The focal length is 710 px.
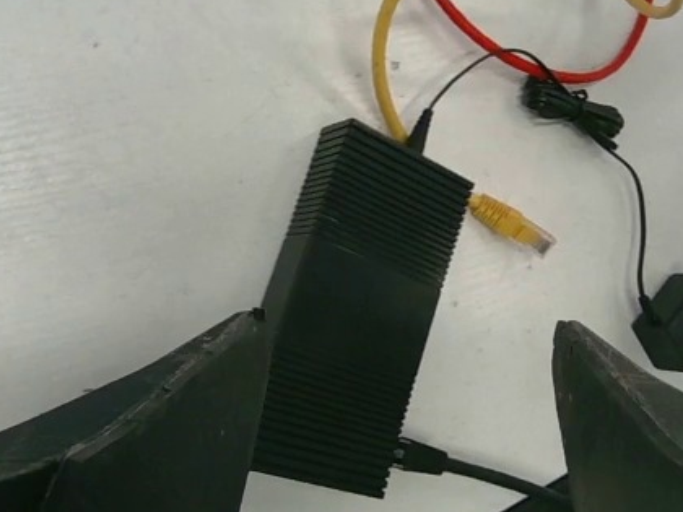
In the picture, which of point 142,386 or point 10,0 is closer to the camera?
point 142,386

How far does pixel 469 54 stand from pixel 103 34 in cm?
16.7

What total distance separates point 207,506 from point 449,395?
226 millimetres

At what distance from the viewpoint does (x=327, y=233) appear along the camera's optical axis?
276 mm

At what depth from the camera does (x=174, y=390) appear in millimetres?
103

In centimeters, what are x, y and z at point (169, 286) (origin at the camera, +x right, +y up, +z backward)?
(-6.3, -1.2, -27.5)

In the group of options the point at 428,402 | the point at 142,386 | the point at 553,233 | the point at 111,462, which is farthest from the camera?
the point at 553,233

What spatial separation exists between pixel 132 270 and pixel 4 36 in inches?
3.55

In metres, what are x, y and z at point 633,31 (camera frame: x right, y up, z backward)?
(0.171, 0.132, -0.393)

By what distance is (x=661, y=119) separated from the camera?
404mm

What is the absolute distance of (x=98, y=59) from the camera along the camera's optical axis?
0.266 metres

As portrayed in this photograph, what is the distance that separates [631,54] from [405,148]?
0.605 ft

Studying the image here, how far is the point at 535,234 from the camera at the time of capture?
335mm

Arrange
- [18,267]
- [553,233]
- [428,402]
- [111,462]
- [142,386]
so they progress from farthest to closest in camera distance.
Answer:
[553,233], [428,402], [18,267], [142,386], [111,462]

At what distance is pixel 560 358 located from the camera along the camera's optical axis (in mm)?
132

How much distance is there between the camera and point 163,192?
0.275 metres

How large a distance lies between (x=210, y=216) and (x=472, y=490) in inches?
7.03

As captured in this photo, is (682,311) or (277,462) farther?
(682,311)

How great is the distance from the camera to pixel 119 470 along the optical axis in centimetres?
8.6

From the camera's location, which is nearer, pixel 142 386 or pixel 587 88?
pixel 142 386

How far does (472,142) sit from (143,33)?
0.156 metres

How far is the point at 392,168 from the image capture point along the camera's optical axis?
0.948ft

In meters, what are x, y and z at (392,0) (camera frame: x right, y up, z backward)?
(0.020, 0.098, -0.269)
